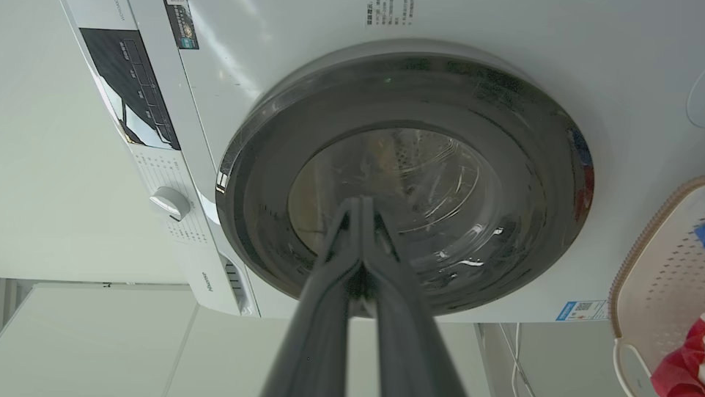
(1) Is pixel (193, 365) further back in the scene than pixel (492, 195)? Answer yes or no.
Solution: Yes.
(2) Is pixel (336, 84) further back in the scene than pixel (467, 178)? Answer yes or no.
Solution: No.
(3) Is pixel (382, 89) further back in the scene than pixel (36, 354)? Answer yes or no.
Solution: No.
